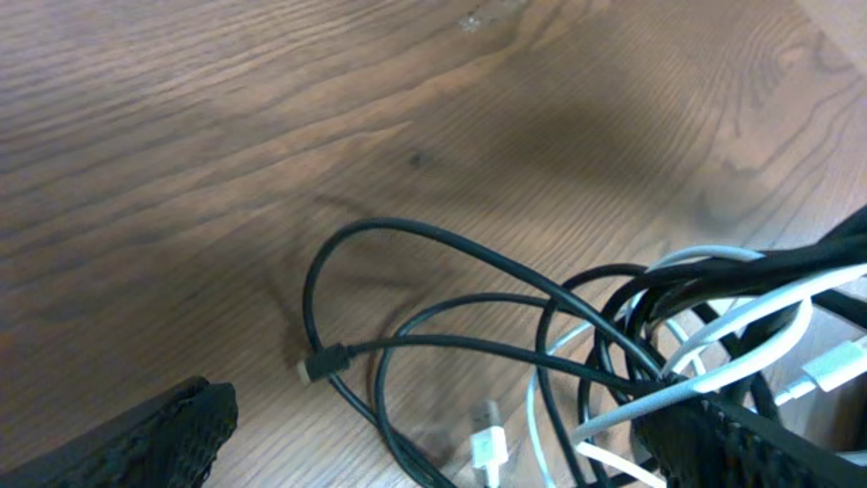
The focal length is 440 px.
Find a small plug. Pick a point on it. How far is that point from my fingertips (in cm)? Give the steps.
Where the fingertips would meet: at (432, 400), depth ≈ 9.5 cm
Small plug: at (327, 363), depth ≈ 20.5 cm
Forward = object depth - fingertip depth = 20.5 - 9.5 = 11.0 cm
Right of the fingertips ≈ -5.0 cm
Down from the fingertips ≈ 2.2 cm
Distance = √(forward² + right² + down²) = √(11.0² + (-5.0)² + 2.2²) = 12.3 cm
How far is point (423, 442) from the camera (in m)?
0.215
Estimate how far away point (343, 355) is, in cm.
21.0
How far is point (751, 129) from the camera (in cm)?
43.8
